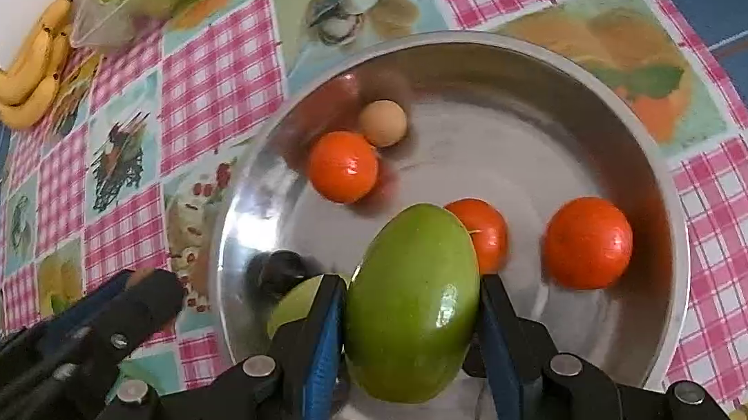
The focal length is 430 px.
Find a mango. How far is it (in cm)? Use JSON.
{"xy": [412, 305], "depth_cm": 10.2}
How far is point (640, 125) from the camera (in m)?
0.165
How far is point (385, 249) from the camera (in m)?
0.112
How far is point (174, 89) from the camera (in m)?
0.317
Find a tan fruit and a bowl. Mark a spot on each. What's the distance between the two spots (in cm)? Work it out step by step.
Tan fruit: pixel (382, 122), depth ≈ 22.0 cm
Bowl: pixel (547, 91), depth ≈ 19.7 cm
Gap across the image ≈ 8.2 cm
Depth gap = 22.0 − 19.7 = 2.3 cm
Distance = √(gap across the image² + depth gap²) = √(8.2² + 2.3²) = 8.5 cm
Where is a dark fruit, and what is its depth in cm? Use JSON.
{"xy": [277, 270], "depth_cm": 21.1}
